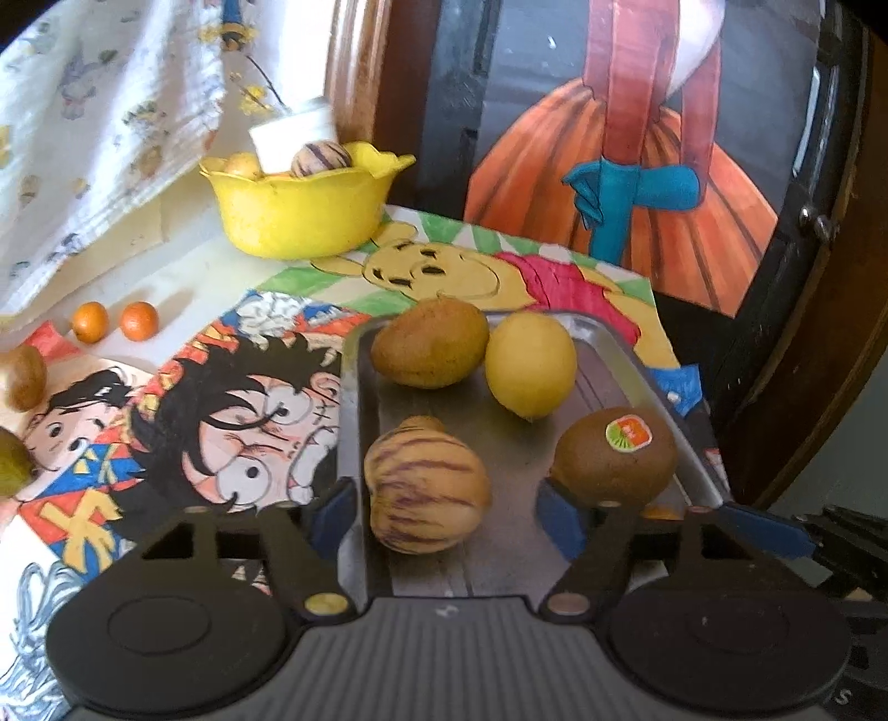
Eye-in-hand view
Input: Which vertical line of a 3x3 composition grid lies farther from the brown fruit near (617, 454): left or right?
Output: left
Input: For the longest reach from an image edge to the brown fruit near (617, 454), should the arm enter from the left or right edge?
Output: left
